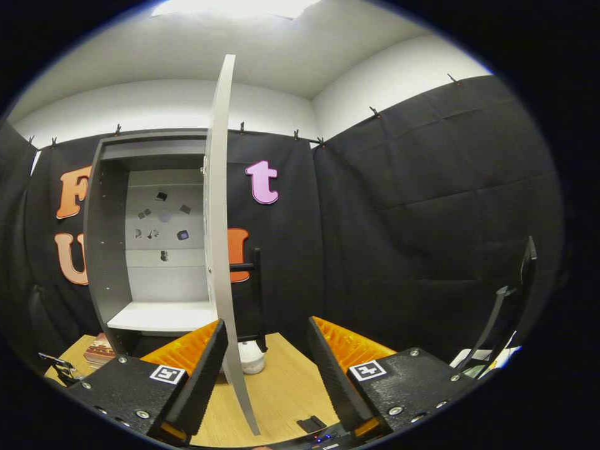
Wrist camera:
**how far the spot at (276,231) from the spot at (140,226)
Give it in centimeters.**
It comes to 52.5 centimeters.

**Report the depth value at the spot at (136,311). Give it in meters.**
I'd say 0.371 meters.

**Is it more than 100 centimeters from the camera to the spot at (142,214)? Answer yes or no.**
no

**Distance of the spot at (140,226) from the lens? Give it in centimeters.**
Approximately 48.6 centimeters.

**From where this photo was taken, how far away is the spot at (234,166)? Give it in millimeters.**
755 millimeters.

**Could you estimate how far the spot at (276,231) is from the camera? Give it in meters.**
It's 0.821 meters away.

